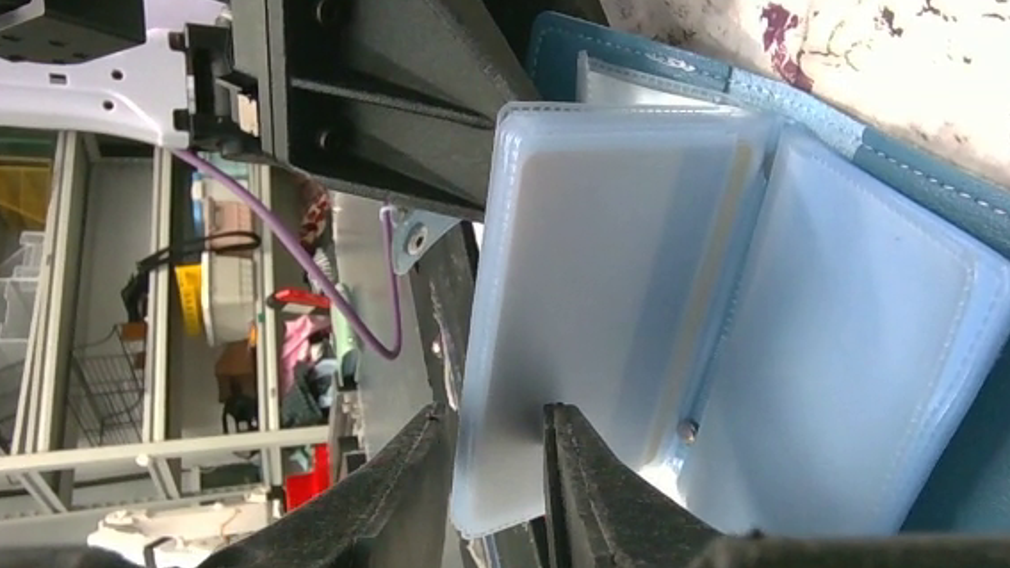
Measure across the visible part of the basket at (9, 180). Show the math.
Actual span ≈ 22.5 cm
Edges: (5, 219), (11, 157)
Span in pixels = √((11 − 5)² + (219 − 157)²) = 62 px
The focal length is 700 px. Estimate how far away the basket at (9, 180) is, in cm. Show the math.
Distance from the camera = focal length × actual span / span in pixels = 700 × 22.5 / 62 = 254.0 cm
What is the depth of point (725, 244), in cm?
14.6
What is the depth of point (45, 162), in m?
2.454
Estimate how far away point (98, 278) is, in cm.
235.9
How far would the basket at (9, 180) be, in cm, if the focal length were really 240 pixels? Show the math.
Distance from the camera = focal length × actual span / span in pixels = 240 × 22.5 / 62 = 87.1 cm
